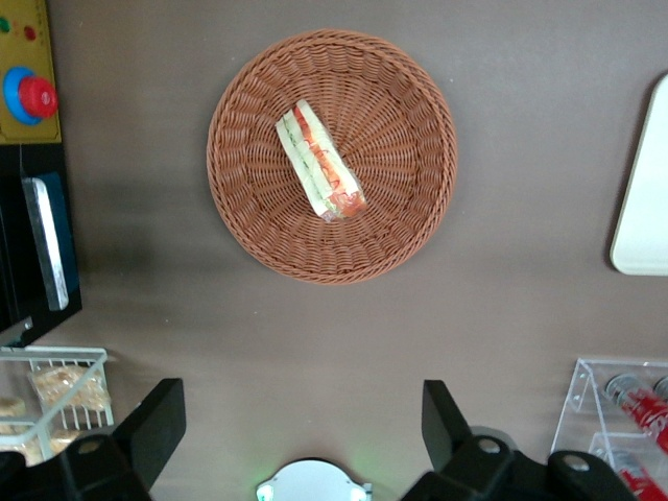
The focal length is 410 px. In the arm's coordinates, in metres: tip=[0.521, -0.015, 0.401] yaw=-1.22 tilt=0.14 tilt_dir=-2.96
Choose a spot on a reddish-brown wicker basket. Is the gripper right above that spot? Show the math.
Reddish-brown wicker basket: pixel (407, 224)
Where the gripper would land: (332, 205)
Gap right in the image ~ 0.096 m
Gap up in the image ~ -0.019 m
Image right, in the arm's axes = (cos(yaw), sin(yaw)) = (cos(-1.22), sin(-1.22)) = (0.344, -0.939)
Image up, in the arm's axes = (-sin(yaw), cos(yaw)) = (0.939, 0.344)
Move = gap right * image right + gap up * image up = 0.096 * (0.344, -0.939) + (-0.019) * (0.939, 0.344) = (0.015, -0.097) m
Target = tip + move = (0.521, -0.015) + (0.015, -0.097) = (0.536, -0.112) m
Distance to move = sqrt(0.015**2 + (-0.097)**2) = 0.098 m
Lined up (within 0.02 m)? 0.098 >= 0.02, so no
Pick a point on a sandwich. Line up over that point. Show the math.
Sandwich: pixel (320, 160)
Where the gripper would land: (332, 205)
Gap right in the image ~ -0.009 m
Gap up in the image ~ 0.067 m
Image right, in the arm's axes = (cos(yaw), sin(yaw)) = (cos(-1.22), sin(-1.22)) = (0.344, -0.939)
Image up, in the arm's axes = (-sin(yaw), cos(yaw)) = (0.939, 0.344)
Move = gap right * image right + gap up * image up = -0.009 * (0.344, -0.939) + 0.067 * (0.939, 0.344) = (0.060, 0.031) m
Target = tip + move = (0.521, -0.015) + (0.060, 0.031) = (0.581, 0.016) m
Distance to move = sqrt(0.060**2 + 0.031**2) = 0.068 m
Lined up already (within 0.02 m)? 0.068 >= 0.02, so no
